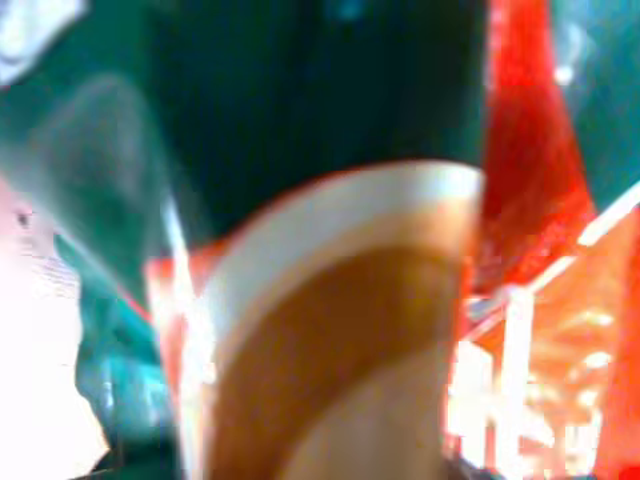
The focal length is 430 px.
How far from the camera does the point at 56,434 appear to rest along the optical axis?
7.31 inches

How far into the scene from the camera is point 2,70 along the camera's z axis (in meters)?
0.153

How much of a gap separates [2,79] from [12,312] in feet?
0.293

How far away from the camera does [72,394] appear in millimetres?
178

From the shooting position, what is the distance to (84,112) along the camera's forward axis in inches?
6.04

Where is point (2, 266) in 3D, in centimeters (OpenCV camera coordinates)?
(-12.4, 1.0, 16.9)

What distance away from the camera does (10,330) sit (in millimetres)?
176

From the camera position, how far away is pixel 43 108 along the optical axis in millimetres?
155

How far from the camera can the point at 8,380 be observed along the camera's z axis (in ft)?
0.601

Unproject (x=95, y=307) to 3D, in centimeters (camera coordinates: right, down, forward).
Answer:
(-8.6, 2.6, 16.7)

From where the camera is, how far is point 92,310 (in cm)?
16.8

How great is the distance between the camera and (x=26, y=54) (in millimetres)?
151

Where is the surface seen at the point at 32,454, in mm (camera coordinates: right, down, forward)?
(-126, 94, 191)
